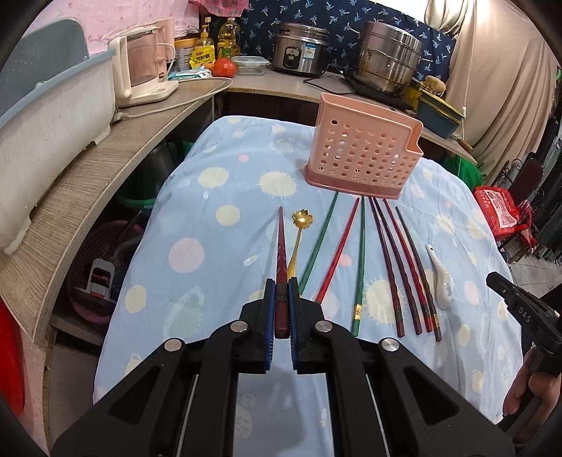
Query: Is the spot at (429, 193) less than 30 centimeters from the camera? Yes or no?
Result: No.
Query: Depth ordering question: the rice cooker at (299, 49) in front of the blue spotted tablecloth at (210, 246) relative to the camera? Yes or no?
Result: No.
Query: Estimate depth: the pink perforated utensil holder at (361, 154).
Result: 30.6 centimeters.
